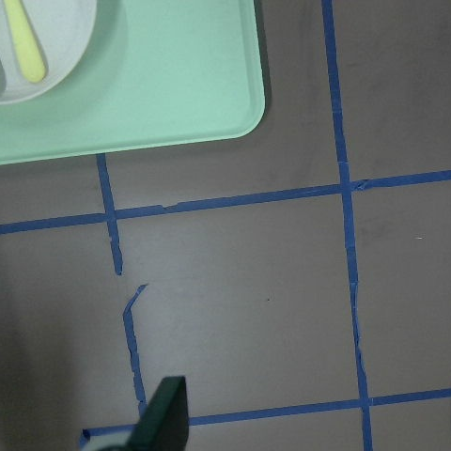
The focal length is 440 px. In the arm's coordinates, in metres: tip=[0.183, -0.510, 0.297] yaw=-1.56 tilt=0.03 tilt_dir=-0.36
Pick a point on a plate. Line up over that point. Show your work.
Plate: pixel (62, 23)
Where the gripper would land: (295, 260)
Error right in the picture ≈ -0.220 m
Error up in the picture ≈ 0.239 m
Picture right, in the arm's axes = (cos(yaw), sin(yaw)) = (cos(-1.56), sin(-1.56)) = (0.011, -1.000)
Picture up, in the arm's axes = (-sin(yaw), cos(yaw)) = (1.000, 0.011)
Move = error right × picture right + error up × picture up = -0.220 × (0.011, -1.000) + 0.239 × (1.000, 0.011) = (0.237, 0.223) m
Target = tip + move = (0.183, -0.510) + (0.237, 0.223) = (0.420, -0.287) m
Length of the move = √(0.237² + 0.223²) = 0.325 m
Lined up before the move (within 0.02 m)? 0.325 ≥ 0.02, so no
